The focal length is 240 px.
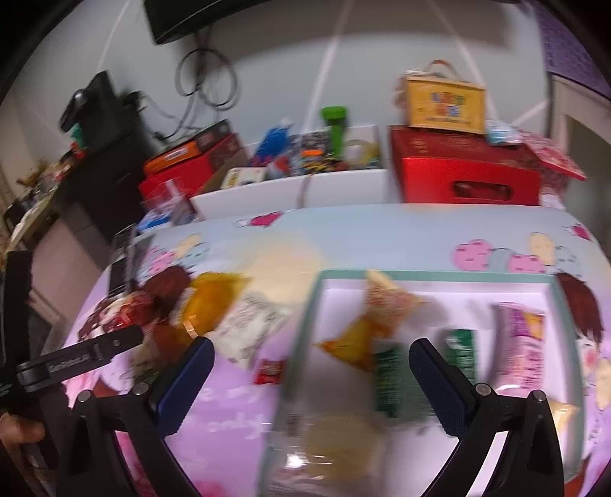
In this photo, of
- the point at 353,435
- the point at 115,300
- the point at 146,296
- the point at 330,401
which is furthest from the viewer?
the point at 115,300

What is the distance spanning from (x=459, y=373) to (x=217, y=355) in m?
0.236

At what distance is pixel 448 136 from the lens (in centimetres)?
41.4

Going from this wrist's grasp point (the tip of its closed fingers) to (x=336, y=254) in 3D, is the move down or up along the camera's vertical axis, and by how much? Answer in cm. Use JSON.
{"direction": "up", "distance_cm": 5.6}

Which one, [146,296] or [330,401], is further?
[146,296]

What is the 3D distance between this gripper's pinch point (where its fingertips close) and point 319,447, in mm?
83

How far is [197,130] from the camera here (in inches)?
24.88

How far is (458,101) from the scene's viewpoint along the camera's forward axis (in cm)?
35.2

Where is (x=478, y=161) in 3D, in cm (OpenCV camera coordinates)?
(31.8, -20.3, 32.2)

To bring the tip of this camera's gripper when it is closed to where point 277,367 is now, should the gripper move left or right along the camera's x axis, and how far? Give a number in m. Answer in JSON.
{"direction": "left", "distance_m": 0.031}

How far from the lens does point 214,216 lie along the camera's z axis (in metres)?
0.481

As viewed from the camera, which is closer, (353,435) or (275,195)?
(353,435)

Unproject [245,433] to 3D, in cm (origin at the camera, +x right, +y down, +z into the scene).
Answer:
(-5.9, 15.1, 17.2)

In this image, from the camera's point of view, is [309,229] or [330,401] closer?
[330,401]

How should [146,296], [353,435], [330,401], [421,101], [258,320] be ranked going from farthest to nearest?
[421,101] > [146,296] > [258,320] > [330,401] > [353,435]

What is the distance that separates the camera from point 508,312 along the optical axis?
0.158 metres

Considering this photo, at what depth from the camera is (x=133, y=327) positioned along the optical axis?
0.158 metres

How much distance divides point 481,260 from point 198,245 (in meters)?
0.441

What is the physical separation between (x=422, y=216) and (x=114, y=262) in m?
0.590

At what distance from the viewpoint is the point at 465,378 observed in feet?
0.217

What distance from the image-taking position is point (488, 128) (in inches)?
14.14

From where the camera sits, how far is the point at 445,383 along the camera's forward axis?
6.8 centimetres

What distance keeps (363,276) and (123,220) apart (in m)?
0.742

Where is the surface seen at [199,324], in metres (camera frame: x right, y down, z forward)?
(-0.122, 0.060, 0.236)

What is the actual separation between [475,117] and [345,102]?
13.54 inches

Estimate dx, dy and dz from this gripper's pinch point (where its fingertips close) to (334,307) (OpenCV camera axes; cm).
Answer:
(2.5, 0.4, 11.7)

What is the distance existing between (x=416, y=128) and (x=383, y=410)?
60.7 centimetres
